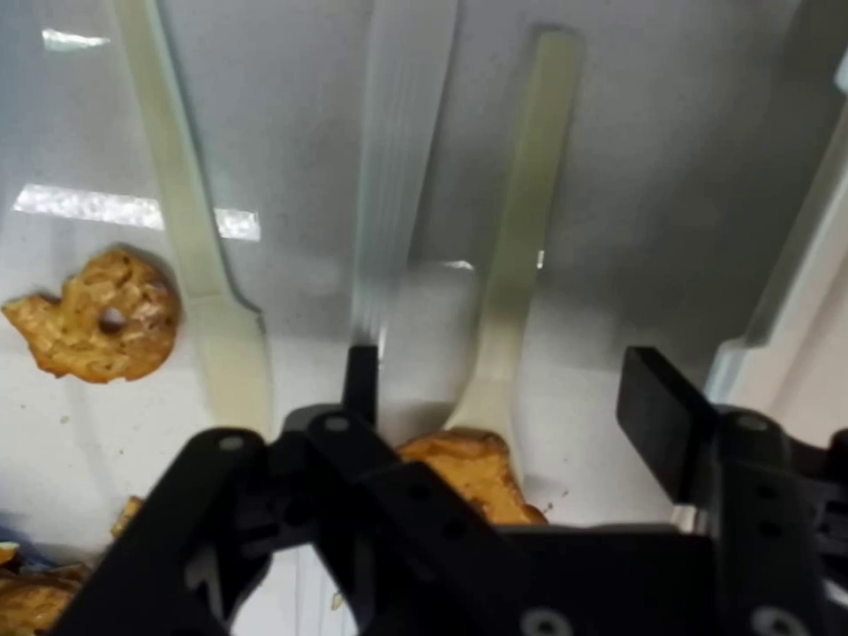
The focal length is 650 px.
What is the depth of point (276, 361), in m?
0.17
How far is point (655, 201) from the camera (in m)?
0.16
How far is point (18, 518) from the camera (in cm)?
19.1
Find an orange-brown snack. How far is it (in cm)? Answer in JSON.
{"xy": [87, 345], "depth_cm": 16.2}
